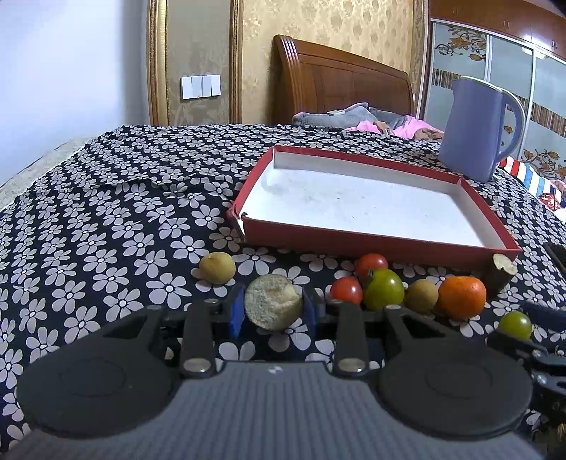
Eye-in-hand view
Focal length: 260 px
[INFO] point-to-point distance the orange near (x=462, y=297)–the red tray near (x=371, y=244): 4 inches.
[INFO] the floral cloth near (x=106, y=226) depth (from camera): 10 inches.
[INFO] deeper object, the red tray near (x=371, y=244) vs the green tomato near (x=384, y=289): The red tray.
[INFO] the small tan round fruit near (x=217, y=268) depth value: 8 inches.
